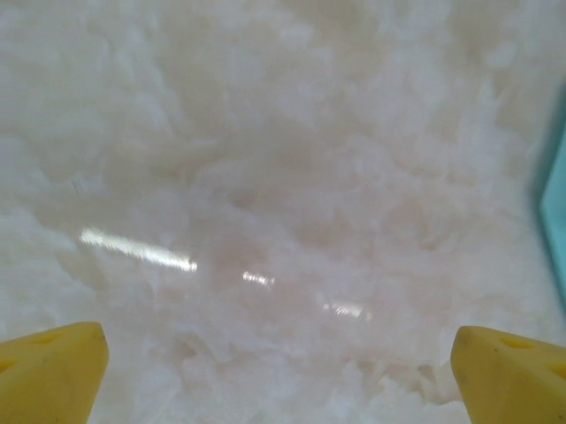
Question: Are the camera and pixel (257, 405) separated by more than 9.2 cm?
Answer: yes

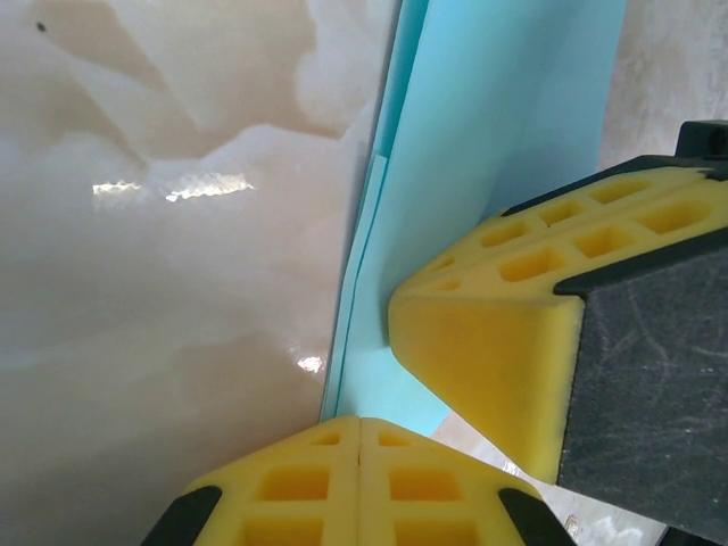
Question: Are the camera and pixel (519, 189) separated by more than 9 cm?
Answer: yes

